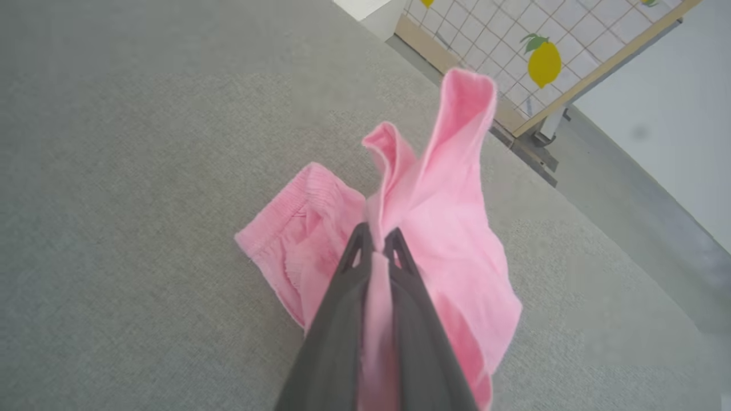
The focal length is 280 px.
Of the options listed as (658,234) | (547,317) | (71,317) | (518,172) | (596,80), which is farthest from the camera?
(658,234)

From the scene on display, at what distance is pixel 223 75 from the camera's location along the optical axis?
0.800 feet

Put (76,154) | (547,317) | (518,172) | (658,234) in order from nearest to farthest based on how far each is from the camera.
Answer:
(76,154)
(547,317)
(518,172)
(658,234)

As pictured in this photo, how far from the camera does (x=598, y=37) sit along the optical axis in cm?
53.7

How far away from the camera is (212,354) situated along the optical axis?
0.602 ft

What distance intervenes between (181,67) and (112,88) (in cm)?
5.4

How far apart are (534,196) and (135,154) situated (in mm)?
370

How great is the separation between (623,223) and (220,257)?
1108 mm

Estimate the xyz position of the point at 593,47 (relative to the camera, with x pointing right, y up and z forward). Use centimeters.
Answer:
(45.5, 31.5, 55.3)

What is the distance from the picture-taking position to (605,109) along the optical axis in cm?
73.7

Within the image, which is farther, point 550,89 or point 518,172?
point 550,89

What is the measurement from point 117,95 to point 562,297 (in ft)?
1.395

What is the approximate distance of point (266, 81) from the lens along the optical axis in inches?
9.99

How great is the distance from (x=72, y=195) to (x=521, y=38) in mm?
791

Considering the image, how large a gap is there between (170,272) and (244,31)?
0.741ft

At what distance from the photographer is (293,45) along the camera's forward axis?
27.7cm

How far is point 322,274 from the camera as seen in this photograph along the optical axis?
0.561 feet

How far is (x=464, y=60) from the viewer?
74.4 cm

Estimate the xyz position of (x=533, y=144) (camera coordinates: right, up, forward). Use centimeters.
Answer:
(48.2, 17.1, 81.7)

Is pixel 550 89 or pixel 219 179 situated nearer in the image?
pixel 219 179

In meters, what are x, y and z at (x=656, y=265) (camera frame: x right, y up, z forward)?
(0.886, -0.191, 0.836)

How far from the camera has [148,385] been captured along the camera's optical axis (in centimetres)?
17.2

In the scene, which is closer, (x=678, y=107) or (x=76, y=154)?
(x=76, y=154)
